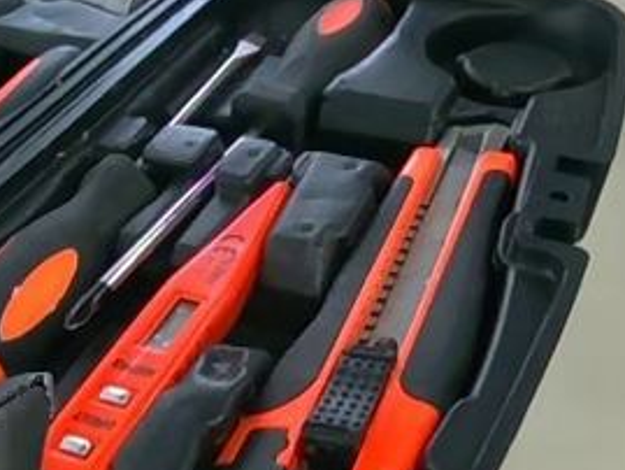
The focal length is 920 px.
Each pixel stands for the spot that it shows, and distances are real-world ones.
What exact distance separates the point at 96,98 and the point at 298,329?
0.098m

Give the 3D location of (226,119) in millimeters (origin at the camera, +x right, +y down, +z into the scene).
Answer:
(-26, -34, 285)

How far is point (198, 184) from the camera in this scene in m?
0.246

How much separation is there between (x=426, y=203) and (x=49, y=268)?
0.095 meters

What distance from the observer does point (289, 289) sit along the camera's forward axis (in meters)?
0.217

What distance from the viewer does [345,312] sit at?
20.4 centimetres

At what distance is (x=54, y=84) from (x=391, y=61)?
0.326 feet

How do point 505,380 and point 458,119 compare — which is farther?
point 458,119

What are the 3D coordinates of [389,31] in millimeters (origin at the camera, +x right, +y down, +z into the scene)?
(24, -65, 312)

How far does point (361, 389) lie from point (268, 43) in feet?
0.570

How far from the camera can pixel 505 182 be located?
241mm

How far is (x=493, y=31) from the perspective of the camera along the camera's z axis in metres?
0.302

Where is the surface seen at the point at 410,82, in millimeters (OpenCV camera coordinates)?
(28, -43, 276)

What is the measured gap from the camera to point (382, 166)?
24.5 cm

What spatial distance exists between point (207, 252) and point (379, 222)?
1.69 inches

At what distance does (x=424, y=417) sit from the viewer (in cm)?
17.7

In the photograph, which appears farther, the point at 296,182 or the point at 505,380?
the point at 296,182

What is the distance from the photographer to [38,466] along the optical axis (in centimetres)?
9.7

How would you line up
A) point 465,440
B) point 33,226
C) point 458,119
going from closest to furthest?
point 465,440, point 33,226, point 458,119

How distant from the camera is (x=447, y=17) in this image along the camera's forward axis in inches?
11.87

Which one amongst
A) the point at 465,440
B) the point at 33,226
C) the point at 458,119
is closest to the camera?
the point at 465,440

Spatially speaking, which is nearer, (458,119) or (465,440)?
(465,440)
